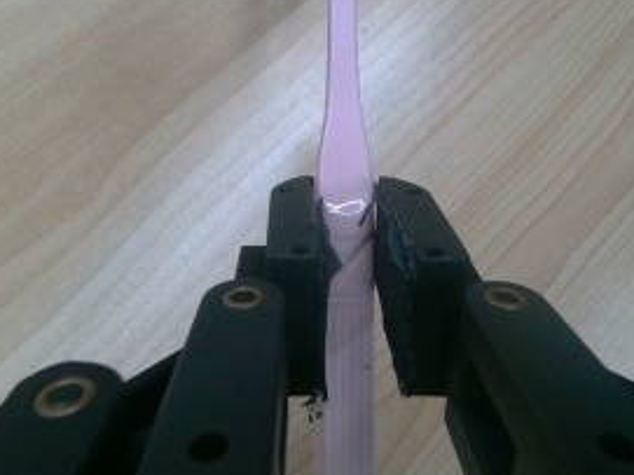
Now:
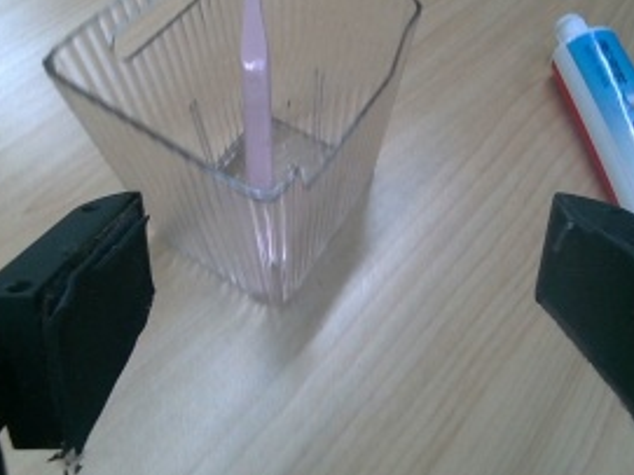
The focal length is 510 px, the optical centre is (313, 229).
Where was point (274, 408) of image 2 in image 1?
[260, 63]
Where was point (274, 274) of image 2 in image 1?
out of view
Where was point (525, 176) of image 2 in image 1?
out of view
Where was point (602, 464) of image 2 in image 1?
[615, 152]
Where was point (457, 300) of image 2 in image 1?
out of view
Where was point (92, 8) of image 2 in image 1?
out of view
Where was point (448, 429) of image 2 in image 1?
[453, 102]
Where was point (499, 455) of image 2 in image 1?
[506, 132]
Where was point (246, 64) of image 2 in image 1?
out of view
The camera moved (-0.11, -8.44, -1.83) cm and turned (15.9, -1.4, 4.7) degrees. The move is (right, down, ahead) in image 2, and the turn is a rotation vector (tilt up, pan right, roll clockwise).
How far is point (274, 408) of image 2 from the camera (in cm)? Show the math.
Match in image 1: (260, 63)
Lens distortion: small
Without the rotation = (260, 63) rotated by (-15.9, 1.4, -4.7) degrees = (268, 214)
Shift in y = 214 - 408 = -194 px
Pixels from centre = 214 - 229 = -15 px
Depth = (focal length × move down - pixels from centre × move ahead) / shift = (510 × (-8.44) - (-15) × (-1.83)) / (-194) = (-4304.4 - 27.45) / (-194) = -4331.85 / (-194) = 22.3 cm
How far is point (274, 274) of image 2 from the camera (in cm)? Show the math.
Match in image 1: out of view, so can't triangulate
Depth ≈ 21.6 cm
